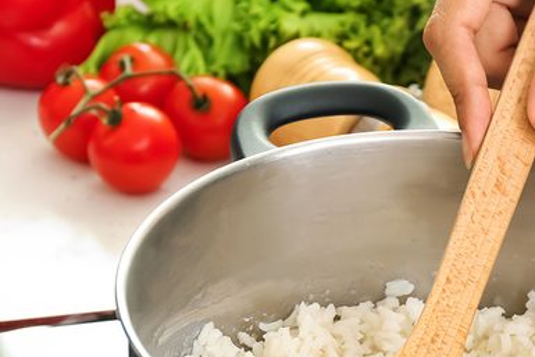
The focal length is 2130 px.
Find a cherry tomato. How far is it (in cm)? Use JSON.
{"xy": [135, 149], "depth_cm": 97.0}
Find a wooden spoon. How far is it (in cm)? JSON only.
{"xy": [457, 277], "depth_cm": 73.4}
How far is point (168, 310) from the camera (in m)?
0.76
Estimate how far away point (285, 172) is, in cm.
77.7
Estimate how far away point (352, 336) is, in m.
0.80
